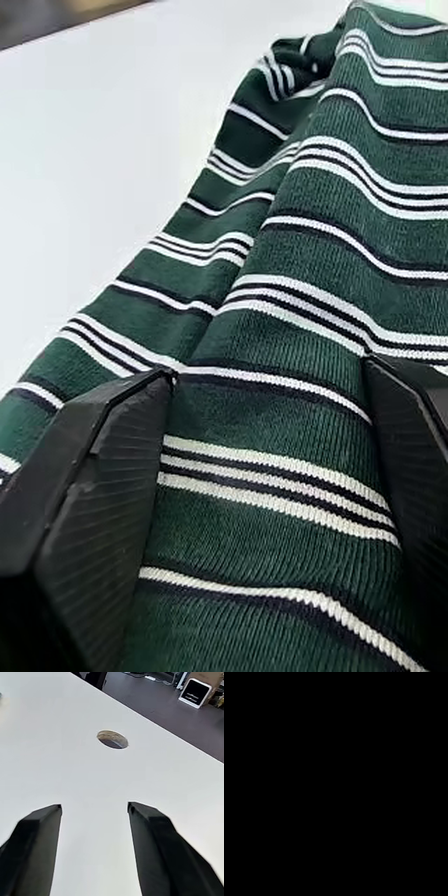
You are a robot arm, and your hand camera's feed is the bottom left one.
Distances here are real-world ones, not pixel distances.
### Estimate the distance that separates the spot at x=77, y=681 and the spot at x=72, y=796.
Roughly 312 millimetres

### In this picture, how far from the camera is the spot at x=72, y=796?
Roughly 202 millimetres

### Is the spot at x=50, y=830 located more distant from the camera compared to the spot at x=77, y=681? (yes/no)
No

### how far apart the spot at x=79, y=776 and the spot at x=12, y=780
Roughly 69 millimetres

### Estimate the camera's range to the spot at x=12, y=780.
Roughly 194 millimetres

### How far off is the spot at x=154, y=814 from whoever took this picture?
Roughly 79 millimetres

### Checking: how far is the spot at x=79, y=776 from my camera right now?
Roughly 225 millimetres

